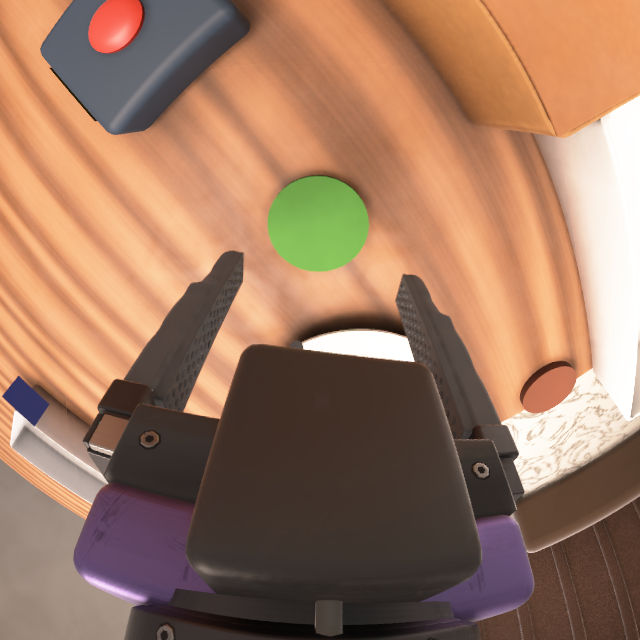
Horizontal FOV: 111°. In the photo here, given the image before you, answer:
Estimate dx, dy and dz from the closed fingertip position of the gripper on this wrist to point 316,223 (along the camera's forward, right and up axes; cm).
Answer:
(3.9, -0.3, 4.0)

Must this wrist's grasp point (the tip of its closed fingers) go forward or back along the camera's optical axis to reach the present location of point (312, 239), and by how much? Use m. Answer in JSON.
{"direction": "forward", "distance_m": 0.045}

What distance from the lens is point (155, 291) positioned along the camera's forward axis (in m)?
0.24

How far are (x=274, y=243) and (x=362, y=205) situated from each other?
63 millimetres

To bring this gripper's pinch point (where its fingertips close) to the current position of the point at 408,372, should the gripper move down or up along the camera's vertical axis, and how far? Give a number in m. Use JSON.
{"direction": "down", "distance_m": 0.030}

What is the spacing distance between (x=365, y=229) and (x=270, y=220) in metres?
0.06

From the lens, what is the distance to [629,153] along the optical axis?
154mm

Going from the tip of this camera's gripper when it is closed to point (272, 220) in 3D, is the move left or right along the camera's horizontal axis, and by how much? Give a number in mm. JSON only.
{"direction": "left", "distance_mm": 32}

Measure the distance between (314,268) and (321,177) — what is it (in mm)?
63

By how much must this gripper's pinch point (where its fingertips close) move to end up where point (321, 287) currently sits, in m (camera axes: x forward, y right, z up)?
(0.071, 0.000, 0.001)

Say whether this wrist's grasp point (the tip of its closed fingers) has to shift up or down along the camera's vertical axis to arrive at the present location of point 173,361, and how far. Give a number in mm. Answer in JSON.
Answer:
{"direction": "down", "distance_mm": 34}

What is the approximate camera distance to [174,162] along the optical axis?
18.8cm

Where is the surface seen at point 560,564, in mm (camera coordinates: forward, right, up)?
(1605, 1918, -1950)

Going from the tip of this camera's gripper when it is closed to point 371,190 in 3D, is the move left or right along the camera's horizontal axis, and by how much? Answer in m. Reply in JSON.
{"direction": "right", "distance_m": 0.032}

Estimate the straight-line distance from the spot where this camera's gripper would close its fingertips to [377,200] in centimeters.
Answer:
7.5

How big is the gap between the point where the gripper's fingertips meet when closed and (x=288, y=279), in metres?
0.07

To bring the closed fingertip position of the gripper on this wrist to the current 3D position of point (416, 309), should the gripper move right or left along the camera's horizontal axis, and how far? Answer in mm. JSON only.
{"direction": "right", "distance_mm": 40}

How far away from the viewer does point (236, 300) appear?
0.809ft

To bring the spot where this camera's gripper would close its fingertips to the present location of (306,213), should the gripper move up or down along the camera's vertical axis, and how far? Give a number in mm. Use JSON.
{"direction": "up", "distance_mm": 46}

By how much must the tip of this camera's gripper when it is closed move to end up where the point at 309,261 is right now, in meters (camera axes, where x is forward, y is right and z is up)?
(0.054, -0.008, 0.017)
